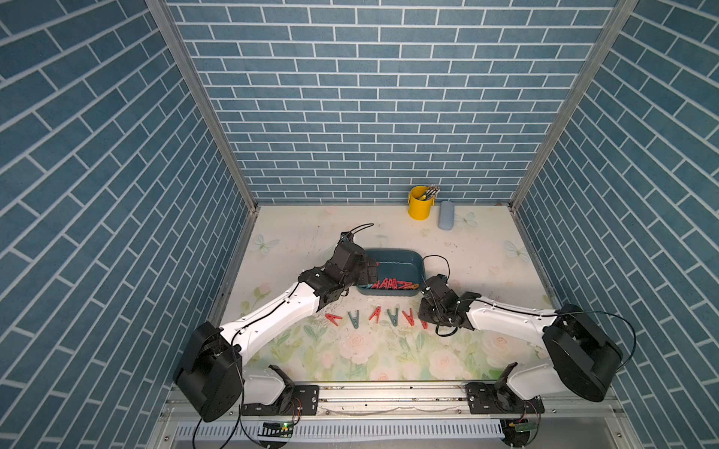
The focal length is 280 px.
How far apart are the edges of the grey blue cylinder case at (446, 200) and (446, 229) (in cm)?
15.0
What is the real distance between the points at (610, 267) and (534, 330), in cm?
48.1
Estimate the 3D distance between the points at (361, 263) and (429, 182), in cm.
58.4
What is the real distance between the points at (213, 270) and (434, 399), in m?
0.831
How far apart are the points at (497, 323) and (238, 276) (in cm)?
87.1
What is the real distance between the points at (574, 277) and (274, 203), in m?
1.209
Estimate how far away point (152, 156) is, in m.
0.703
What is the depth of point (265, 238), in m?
1.113
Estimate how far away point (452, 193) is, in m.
1.225
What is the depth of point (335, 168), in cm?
112.2
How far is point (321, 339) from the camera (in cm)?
85.7
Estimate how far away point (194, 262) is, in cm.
87.4
